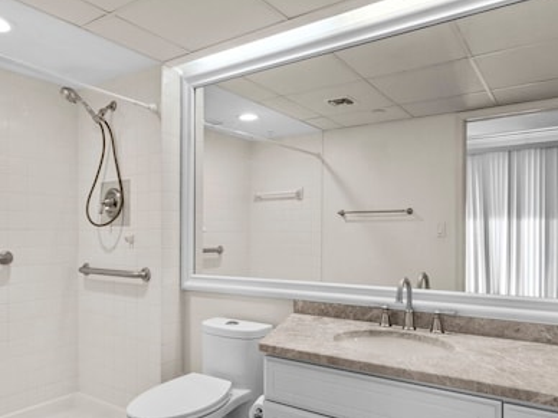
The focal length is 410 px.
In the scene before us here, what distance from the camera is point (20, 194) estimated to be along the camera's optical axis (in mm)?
2603

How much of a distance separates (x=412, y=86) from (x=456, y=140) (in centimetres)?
33

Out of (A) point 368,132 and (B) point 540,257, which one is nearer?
(B) point 540,257

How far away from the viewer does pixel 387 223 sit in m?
1.91

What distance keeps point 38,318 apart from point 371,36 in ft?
8.45

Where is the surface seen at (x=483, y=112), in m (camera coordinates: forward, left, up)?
(1.69, -0.84, 0.39)

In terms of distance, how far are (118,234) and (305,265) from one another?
127 cm

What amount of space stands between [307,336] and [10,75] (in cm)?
243

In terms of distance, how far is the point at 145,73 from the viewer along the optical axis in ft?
8.42

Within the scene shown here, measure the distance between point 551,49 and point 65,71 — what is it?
2.59 metres

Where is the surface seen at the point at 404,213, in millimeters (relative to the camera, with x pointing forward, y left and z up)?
(1865, -579, -22)

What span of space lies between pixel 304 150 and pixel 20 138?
1.80m

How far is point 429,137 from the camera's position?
1.82m

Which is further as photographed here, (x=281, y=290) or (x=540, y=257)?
(x=281, y=290)

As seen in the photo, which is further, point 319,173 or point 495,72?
point 319,173

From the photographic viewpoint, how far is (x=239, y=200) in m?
2.44

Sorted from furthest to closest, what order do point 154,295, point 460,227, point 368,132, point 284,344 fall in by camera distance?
point 154,295 > point 368,132 > point 460,227 > point 284,344

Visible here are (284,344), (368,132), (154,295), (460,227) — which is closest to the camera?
(284,344)

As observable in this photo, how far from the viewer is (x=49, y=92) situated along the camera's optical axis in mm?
2764

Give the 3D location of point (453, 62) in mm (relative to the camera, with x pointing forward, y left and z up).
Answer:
(1753, -743, 619)

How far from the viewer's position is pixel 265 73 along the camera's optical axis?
2.22 metres

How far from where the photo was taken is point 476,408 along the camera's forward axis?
108cm

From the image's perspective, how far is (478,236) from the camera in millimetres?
1647
